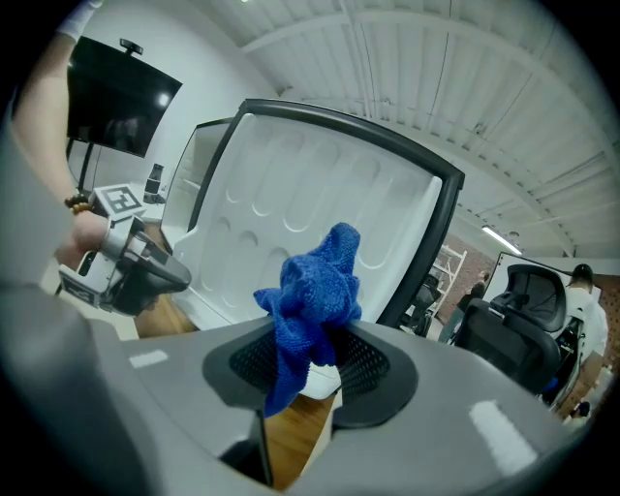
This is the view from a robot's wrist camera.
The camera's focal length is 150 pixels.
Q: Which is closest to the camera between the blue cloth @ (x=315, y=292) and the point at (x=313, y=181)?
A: Pretty sure it's the blue cloth @ (x=315, y=292).
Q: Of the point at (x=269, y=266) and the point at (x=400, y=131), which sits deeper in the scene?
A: The point at (x=400, y=131).
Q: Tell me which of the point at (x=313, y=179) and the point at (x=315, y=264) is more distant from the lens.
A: It would be the point at (x=313, y=179).
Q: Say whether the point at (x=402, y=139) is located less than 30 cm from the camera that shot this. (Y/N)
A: Y.
